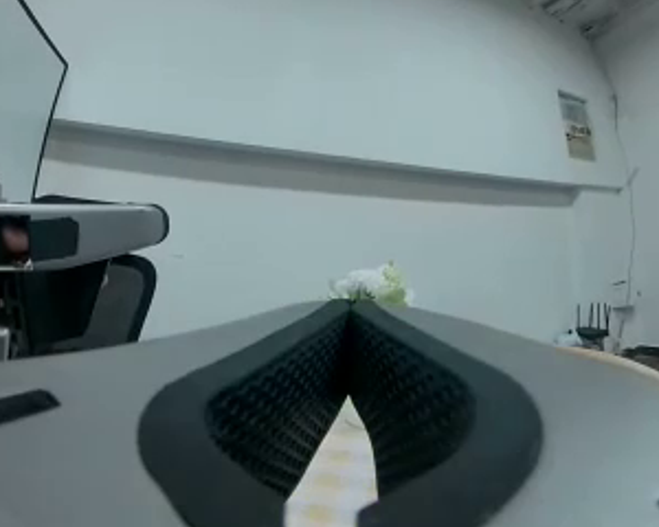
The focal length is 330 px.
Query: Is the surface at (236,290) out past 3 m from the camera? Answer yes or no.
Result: No.
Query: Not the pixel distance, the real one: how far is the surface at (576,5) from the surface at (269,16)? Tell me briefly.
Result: 2.54 m
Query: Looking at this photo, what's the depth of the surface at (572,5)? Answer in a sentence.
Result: It's roughly 1.68 m from the lens.
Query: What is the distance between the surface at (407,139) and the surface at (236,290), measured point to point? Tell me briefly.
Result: Close to 1.05 m.
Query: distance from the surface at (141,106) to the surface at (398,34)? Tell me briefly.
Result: Somewhere around 1.34 m.
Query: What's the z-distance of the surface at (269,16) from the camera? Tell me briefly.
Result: Roughly 1.24 m from the viewpoint.
